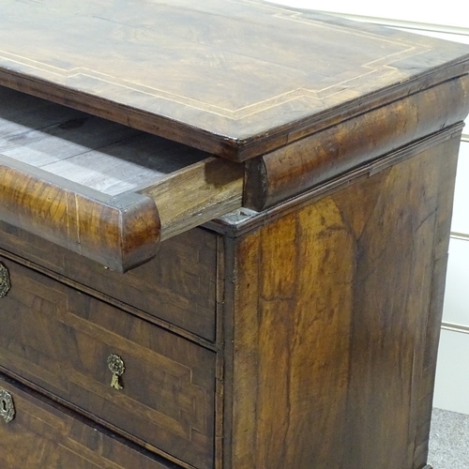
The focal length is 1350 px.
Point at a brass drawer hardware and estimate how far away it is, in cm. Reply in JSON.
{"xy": [115, 370], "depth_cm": 233.9}
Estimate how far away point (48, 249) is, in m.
2.35
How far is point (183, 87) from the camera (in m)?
2.17
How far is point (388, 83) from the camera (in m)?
2.20
